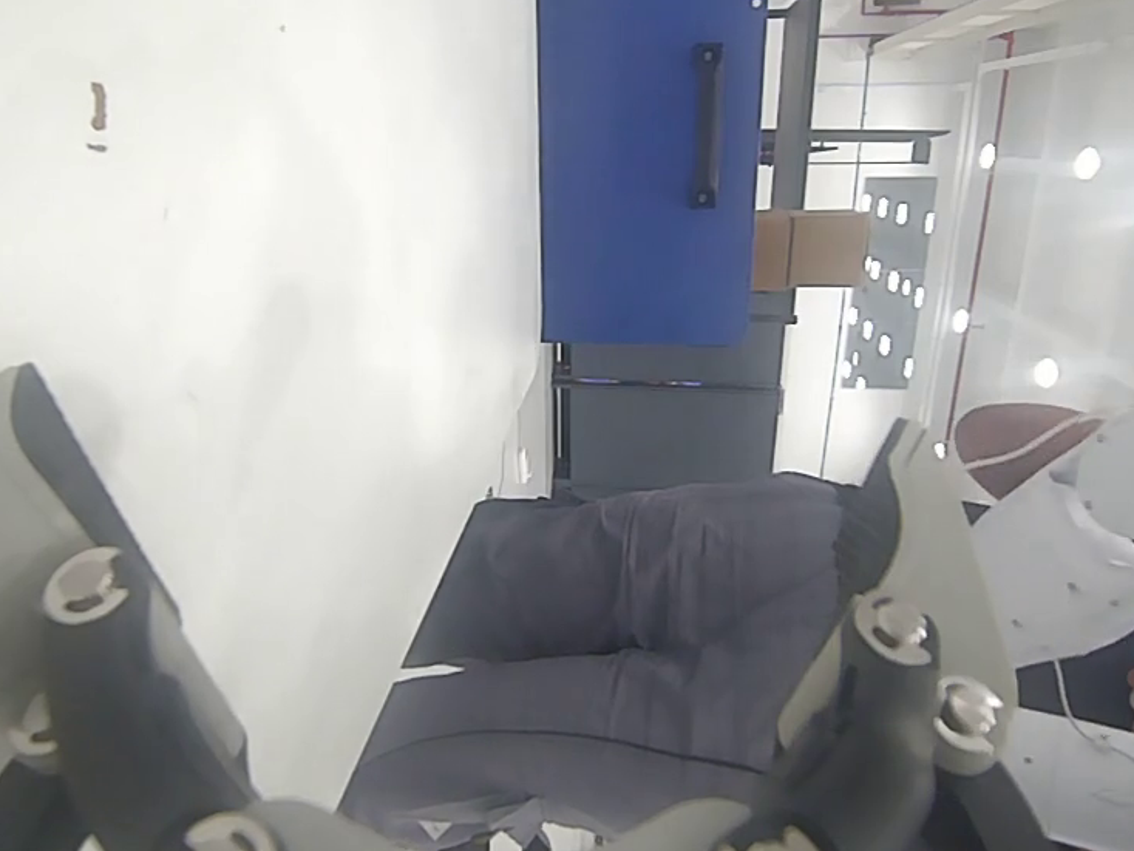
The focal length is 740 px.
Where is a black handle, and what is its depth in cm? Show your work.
Position in the image: (709, 59)
Edges: (704, 208), (709, 44)
Apparent size = √((709 − 704)² + (208 − 44)²) = 164 px
True size ≈ 13.5 cm
Depth = focal length × true size / apparent size = 740 × 13.5 / 164 = 60.9 cm
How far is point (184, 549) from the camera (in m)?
0.154
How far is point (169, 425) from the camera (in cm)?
14.8
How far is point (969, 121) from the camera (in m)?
6.619
